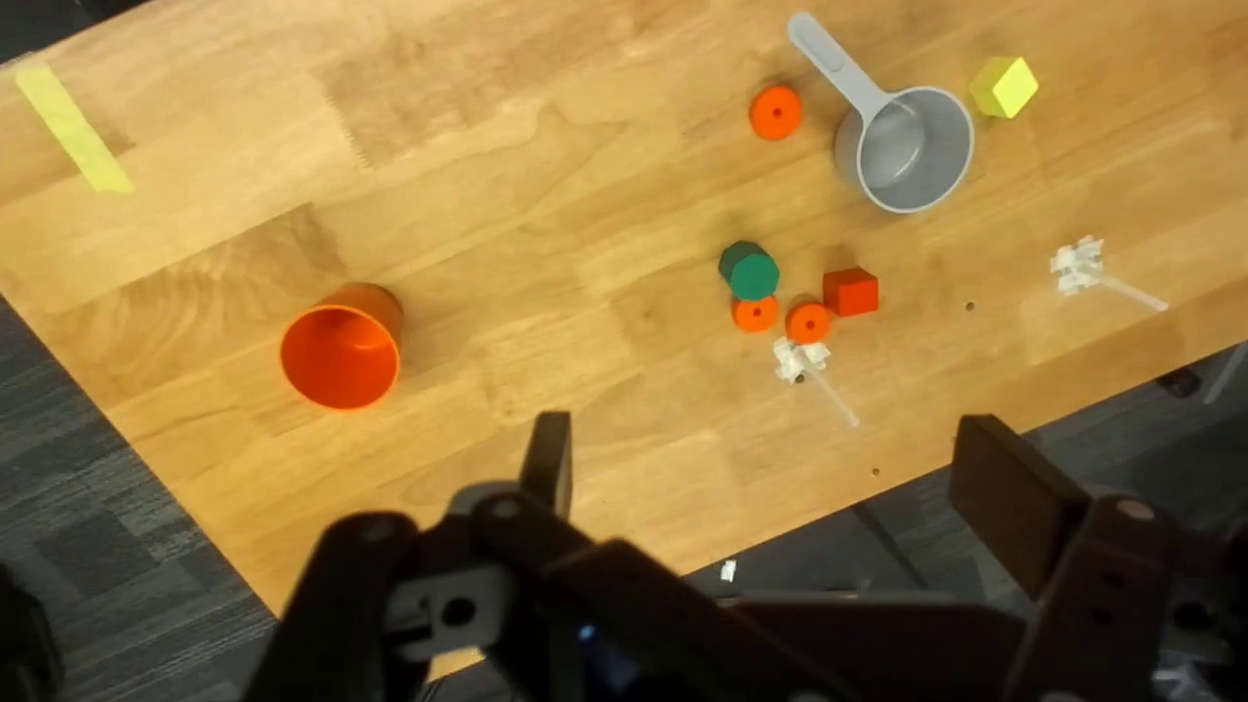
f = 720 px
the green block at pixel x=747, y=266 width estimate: 37 mm
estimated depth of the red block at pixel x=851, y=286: 558 mm
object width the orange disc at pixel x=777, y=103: 38 mm
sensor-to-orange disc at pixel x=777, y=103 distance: 521 mm
